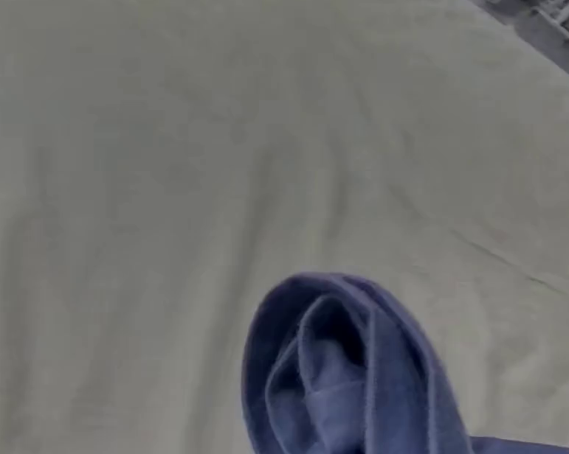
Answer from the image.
How far is the spot at [402, 190] beyond the spot at [138, 300] as seen from the camera?
Options: 12.5 centimeters | 35.2 centimeters | 20.9 centimeters | 7.4 centimeters
=> 12.5 centimeters
Depth-wise, which is further back, the spot at [142, 368] or the spot at [291, 93]?
Options: the spot at [142, 368] | the spot at [291, 93]
=> the spot at [291, 93]
What depth does the camera see the spot at [532, 41] at?
Options: 148.5 centimeters | 87.1 centimeters | 253.2 centimeters
=> 253.2 centimeters
hey which is further back, the spot at [347, 216] or the spot at [238, 427]
Options: the spot at [238, 427] | the spot at [347, 216]
=> the spot at [347, 216]
Distance of the spot at [402, 190] relative to the spot at [238, 427]?
Options: 26.1 centimeters | 10.4 centimeters | 6.6 centimeters | 16.5 centimeters
=> 26.1 centimeters
Please estimate how far the spot at [291, 93] lies from the spot at [532, 41].
Options: 296.7 centimeters | 470.7 centimeters | 187.0 centimeters
=> 296.7 centimeters
Could you tell me how far apart the spot at [138, 300] and the spot at [142, 368] really are?
Options: 4.4 centimeters | 13.9 centimeters | 7.8 centimeters
=> 4.4 centimeters
